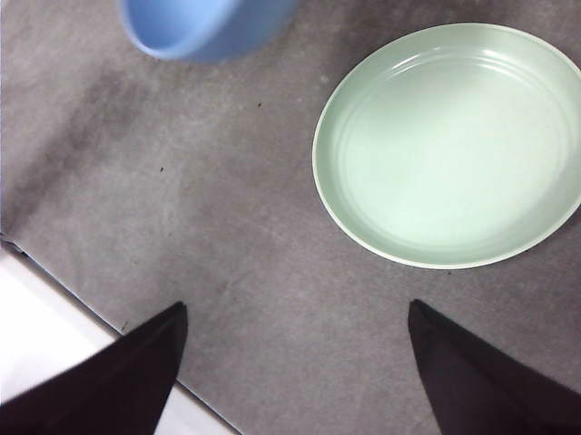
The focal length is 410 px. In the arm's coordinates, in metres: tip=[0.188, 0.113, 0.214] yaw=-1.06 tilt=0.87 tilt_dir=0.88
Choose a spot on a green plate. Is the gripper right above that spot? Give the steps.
Green plate: pixel (447, 149)
Going straight down, the gripper lands at: (406, 365)
Offset right in the image ≈ 0.049 m
Offset up in the image ≈ 0.159 m
Image right, in the arm's axes = (cos(yaw), sin(yaw)) = (cos(-1.06), sin(-1.06)) = (0.489, -0.872)
Image up, in the arm's axes = (-sin(yaw), cos(yaw)) = (0.872, 0.489)
Move = offset right · image right + offset up · image up = 0.049 · (0.489, -0.872) + 0.159 · (0.872, 0.489) = (0.163, 0.035) m
Target = tip + move = (0.188, 0.113) + (0.163, 0.035) = (0.351, 0.148) m
Length of the move = √(0.163² + 0.035²) = 0.167 m
Lined up (within 0.02 m)? 0.167 ≥ 0.02, so no
